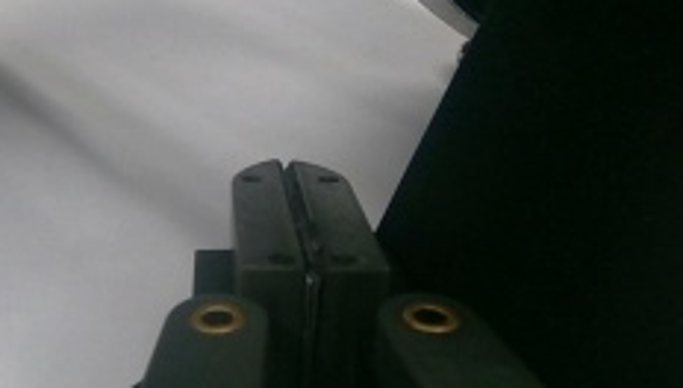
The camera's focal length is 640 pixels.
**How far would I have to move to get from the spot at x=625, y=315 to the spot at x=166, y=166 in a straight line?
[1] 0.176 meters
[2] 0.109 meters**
2

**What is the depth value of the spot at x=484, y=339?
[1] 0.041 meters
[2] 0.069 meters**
2

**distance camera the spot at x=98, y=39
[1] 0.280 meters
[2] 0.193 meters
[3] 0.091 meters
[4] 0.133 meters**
2

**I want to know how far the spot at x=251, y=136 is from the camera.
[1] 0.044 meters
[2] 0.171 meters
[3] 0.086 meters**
2

